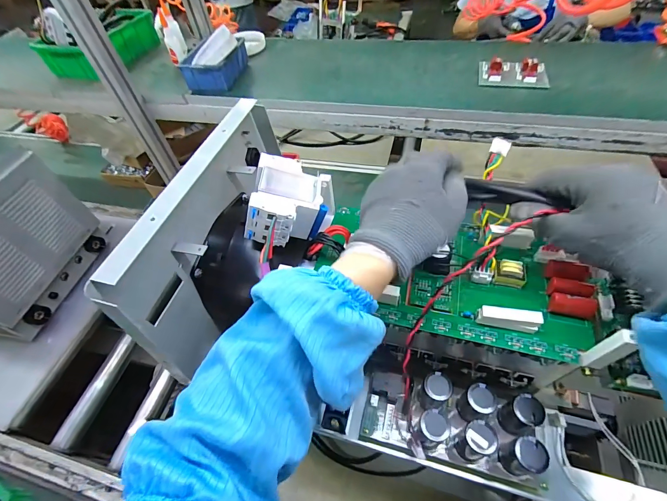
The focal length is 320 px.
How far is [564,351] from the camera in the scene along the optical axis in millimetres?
277

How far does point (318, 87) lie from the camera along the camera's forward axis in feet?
2.188

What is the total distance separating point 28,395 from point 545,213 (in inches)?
40.28

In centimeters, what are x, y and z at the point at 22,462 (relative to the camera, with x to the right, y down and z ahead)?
(-60.3, 40.9, 62.8)

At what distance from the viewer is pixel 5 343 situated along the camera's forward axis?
76.5cm

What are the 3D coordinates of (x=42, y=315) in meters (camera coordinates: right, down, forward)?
(-0.685, 0.154, 0.763)

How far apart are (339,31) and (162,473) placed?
5.470 feet

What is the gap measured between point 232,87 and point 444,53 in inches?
18.14

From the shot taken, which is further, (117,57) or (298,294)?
(117,57)

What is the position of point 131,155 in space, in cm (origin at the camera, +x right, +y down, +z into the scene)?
(-64.1, -30.0, 103.0)

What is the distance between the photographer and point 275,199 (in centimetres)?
30.9

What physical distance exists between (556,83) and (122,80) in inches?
32.27

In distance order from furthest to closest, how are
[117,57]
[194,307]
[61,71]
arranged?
[61,71], [117,57], [194,307]

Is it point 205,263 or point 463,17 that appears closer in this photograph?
point 205,263

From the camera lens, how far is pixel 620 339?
0.780 feet

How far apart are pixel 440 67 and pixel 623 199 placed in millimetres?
540

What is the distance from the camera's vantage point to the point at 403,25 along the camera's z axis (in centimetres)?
171.1

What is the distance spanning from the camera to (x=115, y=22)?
0.751 metres

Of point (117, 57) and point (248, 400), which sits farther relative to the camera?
point (117, 57)

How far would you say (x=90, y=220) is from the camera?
2.776 ft

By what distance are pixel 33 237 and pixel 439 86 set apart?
0.907 metres

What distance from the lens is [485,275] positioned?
0.311 meters

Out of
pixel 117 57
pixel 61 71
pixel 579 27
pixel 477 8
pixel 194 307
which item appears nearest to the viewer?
pixel 194 307
